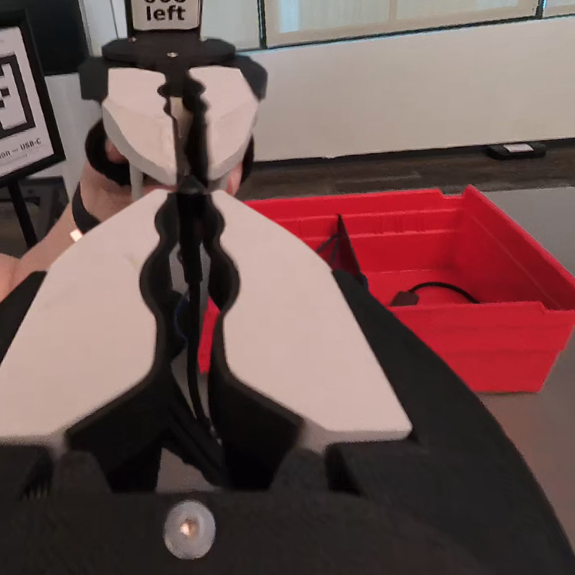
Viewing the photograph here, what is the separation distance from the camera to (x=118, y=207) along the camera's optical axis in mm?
245

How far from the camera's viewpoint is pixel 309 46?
255.0 centimetres

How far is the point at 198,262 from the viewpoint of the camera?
148 mm

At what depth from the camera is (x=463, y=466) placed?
0.070 meters

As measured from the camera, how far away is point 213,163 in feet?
0.466

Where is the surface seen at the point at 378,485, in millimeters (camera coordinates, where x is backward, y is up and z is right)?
(-66, -25, 10)

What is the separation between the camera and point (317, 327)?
0.086 m

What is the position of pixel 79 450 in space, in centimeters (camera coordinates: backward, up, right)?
(-6.1, -2.2, -3.0)

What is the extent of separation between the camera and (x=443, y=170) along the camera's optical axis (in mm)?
2796

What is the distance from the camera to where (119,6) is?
7.504 ft

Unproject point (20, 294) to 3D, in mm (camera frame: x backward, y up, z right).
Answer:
(-81, -1, -53)

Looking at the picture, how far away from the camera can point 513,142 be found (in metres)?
3.008
